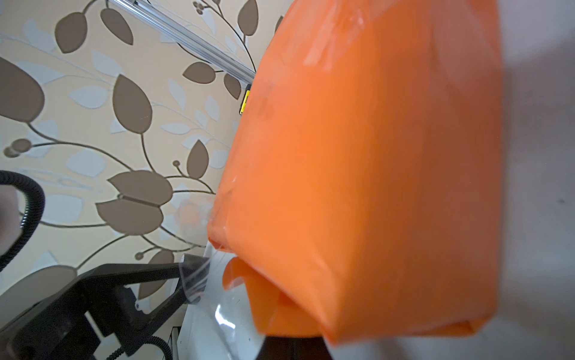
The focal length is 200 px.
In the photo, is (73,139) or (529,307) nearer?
(529,307)

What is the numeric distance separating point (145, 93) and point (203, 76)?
0.176m

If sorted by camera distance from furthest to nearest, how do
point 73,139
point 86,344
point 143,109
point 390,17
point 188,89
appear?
point 188,89 > point 143,109 > point 73,139 > point 86,344 > point 390,17

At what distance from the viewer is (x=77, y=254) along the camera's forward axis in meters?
0.449

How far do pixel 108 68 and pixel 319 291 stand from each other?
0.743 m

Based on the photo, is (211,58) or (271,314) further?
(211,58)

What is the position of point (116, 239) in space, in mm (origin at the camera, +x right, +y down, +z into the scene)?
(-427, 143, 487)

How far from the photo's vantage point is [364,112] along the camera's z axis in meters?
0.051

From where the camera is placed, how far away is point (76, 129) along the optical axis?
0.479 meters

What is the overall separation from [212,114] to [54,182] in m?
0.396

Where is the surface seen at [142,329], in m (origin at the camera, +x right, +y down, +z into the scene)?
(-0.127, 0.120, 0.170)

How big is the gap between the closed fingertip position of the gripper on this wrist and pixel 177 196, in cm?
57.6

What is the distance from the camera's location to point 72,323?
134 millimetres

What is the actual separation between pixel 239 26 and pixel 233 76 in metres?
0.165

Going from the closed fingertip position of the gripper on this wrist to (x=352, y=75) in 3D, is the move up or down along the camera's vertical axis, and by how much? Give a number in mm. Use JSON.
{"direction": "up", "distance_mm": 76}

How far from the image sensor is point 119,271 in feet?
0.553

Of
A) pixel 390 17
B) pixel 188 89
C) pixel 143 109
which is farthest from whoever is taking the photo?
pixel 188 89

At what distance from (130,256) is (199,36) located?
2.037 feet

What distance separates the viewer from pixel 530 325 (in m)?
0.060

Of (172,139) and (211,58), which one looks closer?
(172,139)

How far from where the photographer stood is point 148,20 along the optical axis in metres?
0.592

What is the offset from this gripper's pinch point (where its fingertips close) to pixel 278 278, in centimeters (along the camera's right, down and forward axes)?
(-0.5, -1.7, -2.3)

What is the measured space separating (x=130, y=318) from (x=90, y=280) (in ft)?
0.139

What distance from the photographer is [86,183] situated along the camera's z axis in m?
0.474

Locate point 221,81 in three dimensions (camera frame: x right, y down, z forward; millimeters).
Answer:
(-242, -305, 692)

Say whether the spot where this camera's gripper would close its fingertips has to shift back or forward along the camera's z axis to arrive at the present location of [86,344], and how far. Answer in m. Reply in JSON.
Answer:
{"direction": "forward", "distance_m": 0.045}

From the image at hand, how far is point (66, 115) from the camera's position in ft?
1.556
